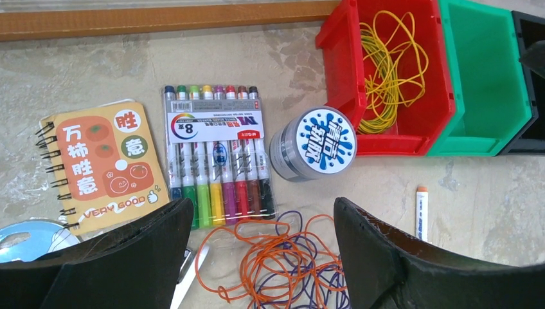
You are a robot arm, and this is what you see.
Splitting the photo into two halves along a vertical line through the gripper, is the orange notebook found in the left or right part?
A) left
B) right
A
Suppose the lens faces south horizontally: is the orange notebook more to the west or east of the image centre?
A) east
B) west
A
